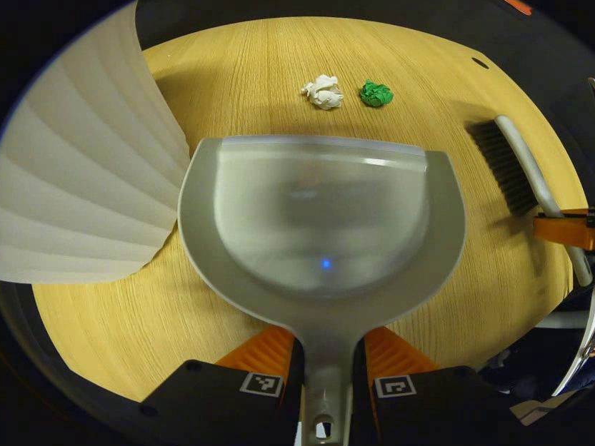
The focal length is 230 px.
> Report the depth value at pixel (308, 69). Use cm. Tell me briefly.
In camera coordinates, pixel (308, 69) has a depth of 23 cm.
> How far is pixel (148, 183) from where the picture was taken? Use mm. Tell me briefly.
Measured from the camera, pixel (148, 183) is 118 mm away.
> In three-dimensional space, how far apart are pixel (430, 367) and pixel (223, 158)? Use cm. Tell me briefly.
A string stretched from pixel (430, 367) to pixel (223, 158) would measure 20 cm.
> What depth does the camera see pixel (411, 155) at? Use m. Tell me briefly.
Pixel (411, 155) appears at a camera distance of 0.15 m.
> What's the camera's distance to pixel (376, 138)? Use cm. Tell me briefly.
In camera coordinates, pixel (376, 138) has a depth of 21 cm.
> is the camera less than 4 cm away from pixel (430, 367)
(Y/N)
N
